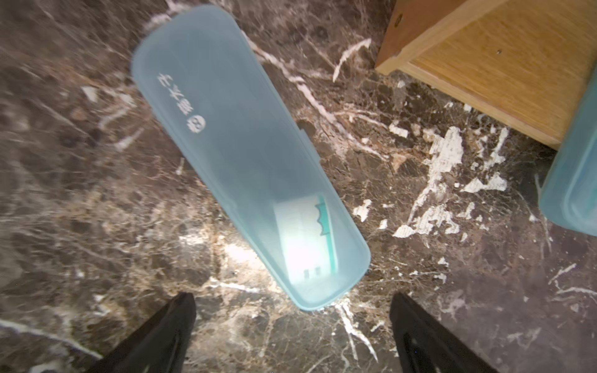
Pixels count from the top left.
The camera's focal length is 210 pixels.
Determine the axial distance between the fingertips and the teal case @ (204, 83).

9 centimetres

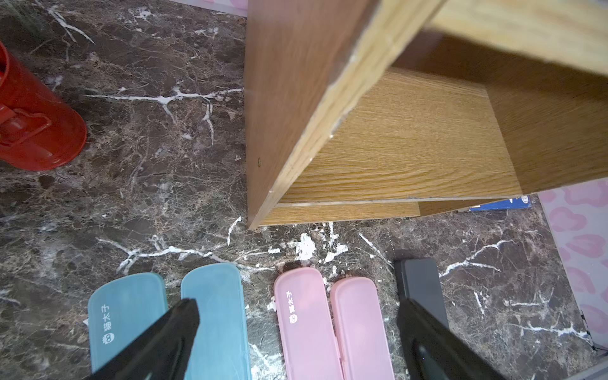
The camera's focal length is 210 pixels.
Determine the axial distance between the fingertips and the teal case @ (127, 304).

10 centimetres

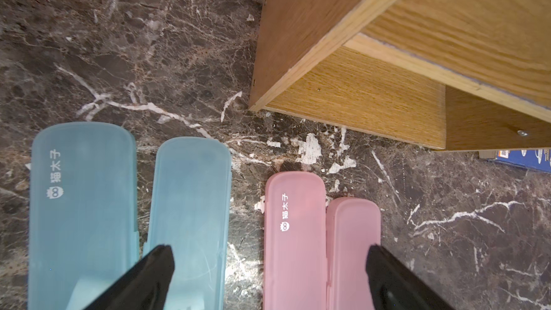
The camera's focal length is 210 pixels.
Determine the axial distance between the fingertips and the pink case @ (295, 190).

13 centimetres

